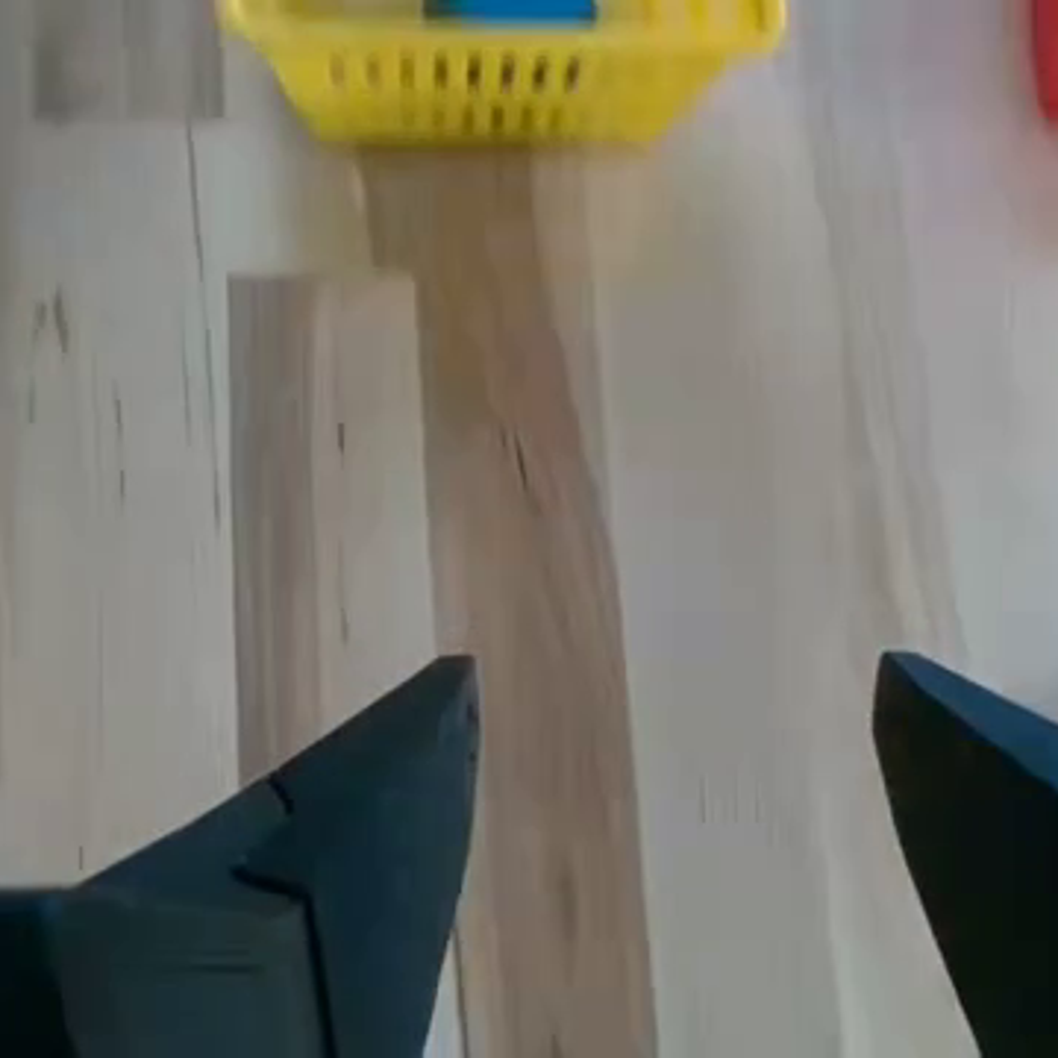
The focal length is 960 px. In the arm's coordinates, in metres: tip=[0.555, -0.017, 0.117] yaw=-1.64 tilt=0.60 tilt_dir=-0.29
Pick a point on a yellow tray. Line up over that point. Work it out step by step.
Yellow tray: at (398, 77)
Going straight down, the gripper lands at: (568, 720)
Gap right in the image ≈ -0.043 m
Gap up in the image ≈ 0.133 m
Image right, in the arm's axes = (cos(yaw), sin(yaw)) = (cos(-1.64), sin(-1.64)) = (-0.069, -0.998)
Image up, in the arm's axes = (-sin(yaw), cos(yaw)) = (0.998, -0.069)
Move = gap right × image right + gap up × image up = -0.043 × (-0.069, -0.998) + 0.133 × (0.998, -0.069) = (0.136, 0.034) m
Target = tip + move = (0.555, -0.017) + (0.136, 0.034) = (0.691, 0.017) m
Distance to move = √(0.136² + 0.034²) = 0.140 m
Lined up to begin with (within 0.02 m)? 0.140 ≥ 0.02, so no
